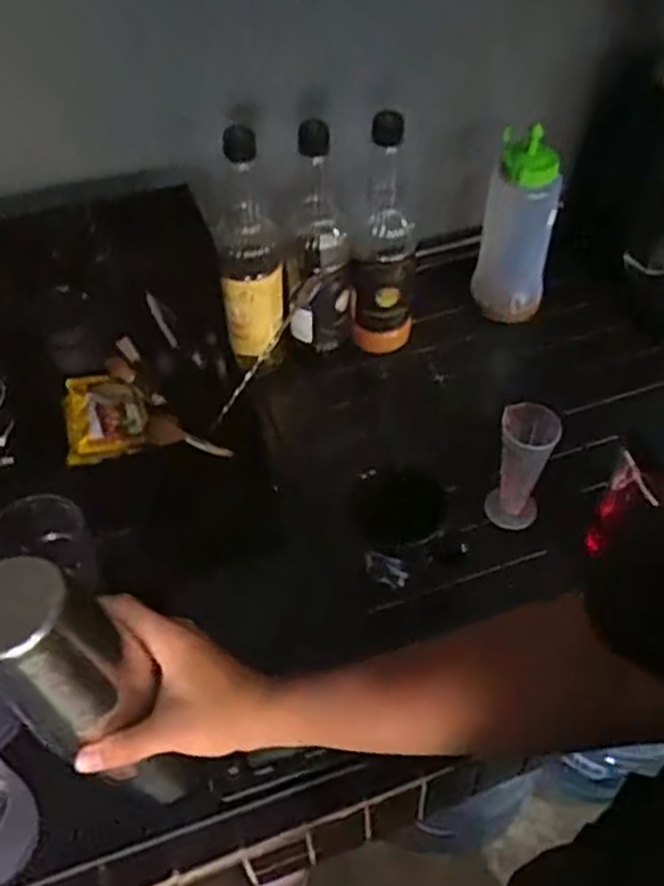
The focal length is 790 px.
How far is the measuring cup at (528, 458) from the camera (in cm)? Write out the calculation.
Endpoints: (537, 403), (507, 530)
True span ≈ 12.6 cm
Span in pixels = √((537 - 507)² + (530 - 403)²) = 130 px
Distance from the camera = focal length · true span / span in pixels = 790 · 12.6 / 130 = 76.6 cm
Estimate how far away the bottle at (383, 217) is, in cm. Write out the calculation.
Endpoints: (391, 109), (378, 355)
True span ≈ 26.8 cm
Span in pixels = √((391 - 378)² + (355 - 109)²) = 246 px
Distance from the camera = focal length · true span / span in pixels = 790 · 26.8 / 246 = 86.1 cm
